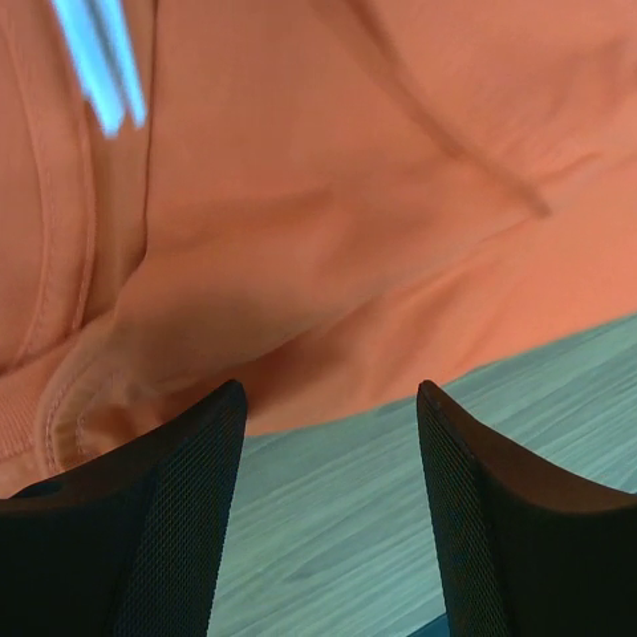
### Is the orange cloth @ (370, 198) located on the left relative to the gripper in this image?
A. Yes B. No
B

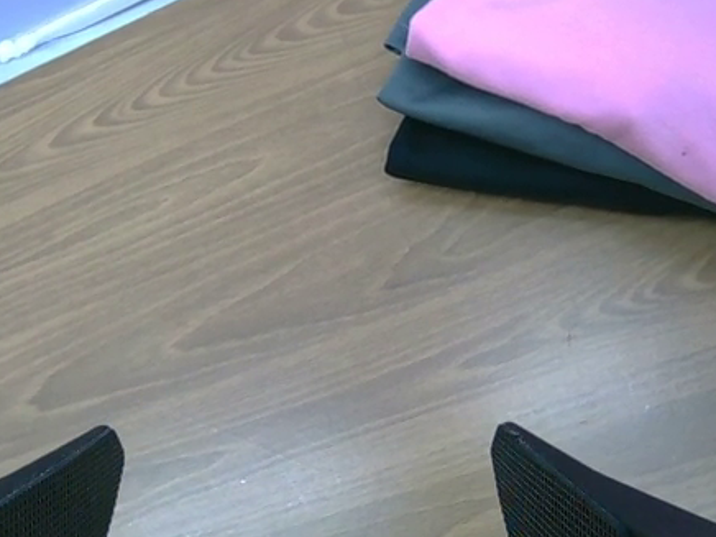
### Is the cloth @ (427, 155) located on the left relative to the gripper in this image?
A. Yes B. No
B

